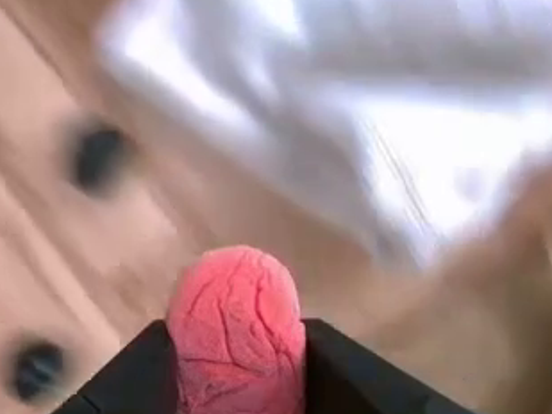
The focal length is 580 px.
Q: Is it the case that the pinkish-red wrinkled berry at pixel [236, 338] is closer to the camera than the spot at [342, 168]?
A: Yep
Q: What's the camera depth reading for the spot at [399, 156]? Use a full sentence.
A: The distance between the camera and the spot at [399, 156] comes out to 0.162 metres.
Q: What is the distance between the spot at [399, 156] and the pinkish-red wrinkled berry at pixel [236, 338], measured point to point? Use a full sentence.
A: The distance from the spot at [399, 156] to the pinkish-red wrinkled berry at pixel [236, 338] is 0.086 metres.
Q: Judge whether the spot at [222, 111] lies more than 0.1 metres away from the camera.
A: Yep
